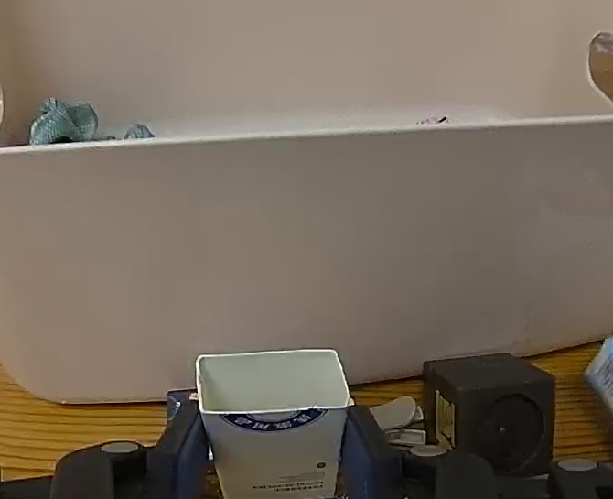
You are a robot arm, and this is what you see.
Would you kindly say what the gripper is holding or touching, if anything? A small white open-topped box
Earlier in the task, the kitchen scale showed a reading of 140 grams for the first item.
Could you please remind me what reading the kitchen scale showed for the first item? The kitchen scale showed 140 grams for the first item.
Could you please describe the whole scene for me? A large pale container with a handle opening stands on a wood-grain surface, with a bit of teal fabric-like material visible inside it. In front of it, a gripper has a small white open box between its fingers. A dark cube-shaped object and a few other small items sit nearby.
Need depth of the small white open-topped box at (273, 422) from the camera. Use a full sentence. Measured from the camera, the small white open-topped box at (273, 422) is 13.5 centimeters away.
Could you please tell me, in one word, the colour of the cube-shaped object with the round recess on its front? Black
